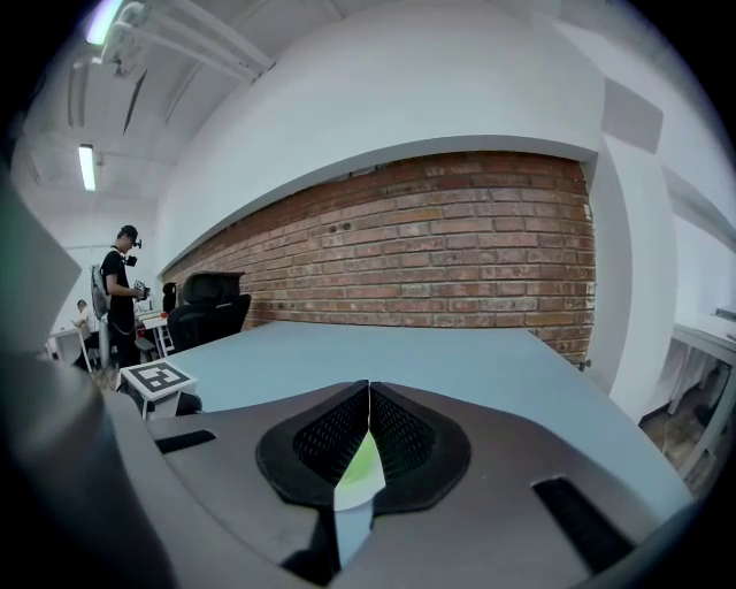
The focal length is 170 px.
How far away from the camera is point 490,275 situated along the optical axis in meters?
0.540

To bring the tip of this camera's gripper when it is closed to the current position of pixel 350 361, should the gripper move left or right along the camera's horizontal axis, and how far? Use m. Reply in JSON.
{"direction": "left", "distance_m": 0.043}

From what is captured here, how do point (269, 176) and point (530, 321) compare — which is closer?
point (530, 321)

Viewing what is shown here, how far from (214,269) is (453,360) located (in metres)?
1.781

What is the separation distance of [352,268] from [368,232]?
16.3 centimetres

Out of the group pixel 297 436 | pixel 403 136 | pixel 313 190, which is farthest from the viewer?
pixel 313 190

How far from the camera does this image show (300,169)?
60.9cm

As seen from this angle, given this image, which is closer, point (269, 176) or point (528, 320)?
point (528, 320)

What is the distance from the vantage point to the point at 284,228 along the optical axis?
0.839 m

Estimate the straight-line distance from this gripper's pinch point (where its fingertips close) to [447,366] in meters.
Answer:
0.348

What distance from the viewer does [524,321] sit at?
50.7cm

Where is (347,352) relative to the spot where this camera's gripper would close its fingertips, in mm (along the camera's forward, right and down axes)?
(389, -56, 117)

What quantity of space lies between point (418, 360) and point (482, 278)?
0.382 m

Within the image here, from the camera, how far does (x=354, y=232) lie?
2.309 feet

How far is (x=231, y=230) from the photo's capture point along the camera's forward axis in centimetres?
103.6

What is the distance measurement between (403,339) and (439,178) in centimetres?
60.5

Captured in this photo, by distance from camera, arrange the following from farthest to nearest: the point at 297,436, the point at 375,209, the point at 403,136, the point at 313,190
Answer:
1. the point at 313,190
2. the point at 375,209
3. the point at 403,136
4. the point at 297,436

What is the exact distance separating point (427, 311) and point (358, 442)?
593 mm

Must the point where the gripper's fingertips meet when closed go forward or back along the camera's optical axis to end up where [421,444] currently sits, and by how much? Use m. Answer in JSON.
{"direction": "back", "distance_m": 0.046}

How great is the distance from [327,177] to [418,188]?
38.3 cm

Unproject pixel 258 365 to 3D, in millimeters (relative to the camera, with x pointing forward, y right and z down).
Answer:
(421, -313, 197)

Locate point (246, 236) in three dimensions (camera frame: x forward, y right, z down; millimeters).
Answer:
(969, -804, -386)

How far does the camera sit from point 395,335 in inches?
23.72

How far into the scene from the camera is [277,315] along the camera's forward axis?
929 millimetres

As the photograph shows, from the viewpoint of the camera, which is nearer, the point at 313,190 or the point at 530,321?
the point at 530,321

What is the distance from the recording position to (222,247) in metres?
1.107

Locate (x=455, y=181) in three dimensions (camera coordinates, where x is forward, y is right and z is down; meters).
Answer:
(0.536, 0.321, -0.423)
